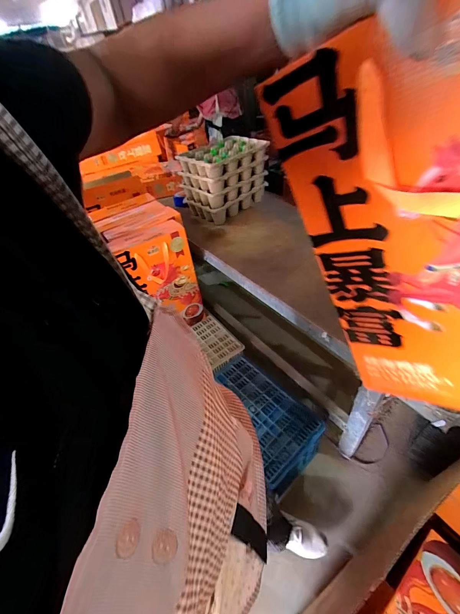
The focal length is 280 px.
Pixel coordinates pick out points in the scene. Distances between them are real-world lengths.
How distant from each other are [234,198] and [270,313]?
29.62 inches

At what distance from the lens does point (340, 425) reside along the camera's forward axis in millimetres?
1084

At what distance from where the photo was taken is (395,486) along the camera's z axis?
1.089 m

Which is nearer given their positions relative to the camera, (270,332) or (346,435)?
(346,435)

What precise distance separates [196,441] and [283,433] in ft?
3.015

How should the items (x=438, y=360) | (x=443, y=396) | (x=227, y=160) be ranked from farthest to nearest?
1. (x=227, y=160)
2. (x=443, y=396)
3. (x=438, y=360)

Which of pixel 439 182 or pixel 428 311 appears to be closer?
pixel 439 182

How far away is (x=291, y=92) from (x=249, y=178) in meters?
1.285

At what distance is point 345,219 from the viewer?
319 millimetres

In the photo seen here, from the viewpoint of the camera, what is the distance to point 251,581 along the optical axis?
0.393m

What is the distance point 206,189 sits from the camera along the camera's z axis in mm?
1362

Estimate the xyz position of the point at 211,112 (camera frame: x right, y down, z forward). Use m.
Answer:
(-0.141, -1.480, 2.105)

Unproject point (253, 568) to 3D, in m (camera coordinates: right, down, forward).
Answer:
(0.034, 0.374, 0.396)

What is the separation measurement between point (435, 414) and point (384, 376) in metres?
0.317

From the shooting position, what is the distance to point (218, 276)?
216.5 cm

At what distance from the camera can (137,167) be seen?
6.757 ft

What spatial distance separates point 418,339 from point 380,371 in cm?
12.2

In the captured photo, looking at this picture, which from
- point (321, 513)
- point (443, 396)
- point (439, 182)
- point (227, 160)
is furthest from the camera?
point (227, 160)

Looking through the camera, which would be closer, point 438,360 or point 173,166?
point 438,360

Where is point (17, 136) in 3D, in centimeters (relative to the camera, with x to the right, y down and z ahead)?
(-12.2, -9.8, 15.9)

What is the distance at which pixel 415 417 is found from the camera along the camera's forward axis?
4.025 ft

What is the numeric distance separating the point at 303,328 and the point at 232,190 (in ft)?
2.787

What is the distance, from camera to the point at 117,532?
0.148 metres
